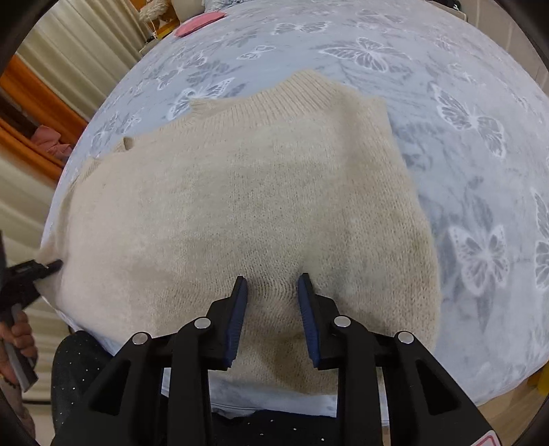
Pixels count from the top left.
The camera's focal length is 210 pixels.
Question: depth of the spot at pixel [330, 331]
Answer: I'd estimate 73 millimetres.

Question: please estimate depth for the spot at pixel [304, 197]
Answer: About 131 millimetres from the camera.

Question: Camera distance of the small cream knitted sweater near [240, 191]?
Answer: 146 millimetres, roughly.

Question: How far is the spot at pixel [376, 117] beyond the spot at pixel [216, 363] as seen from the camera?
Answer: by 65 millimetres

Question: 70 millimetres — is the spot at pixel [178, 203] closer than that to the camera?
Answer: no

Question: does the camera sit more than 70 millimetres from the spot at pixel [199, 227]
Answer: yes

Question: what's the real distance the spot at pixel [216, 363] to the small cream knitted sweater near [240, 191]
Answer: Roughly 112 millimetres.

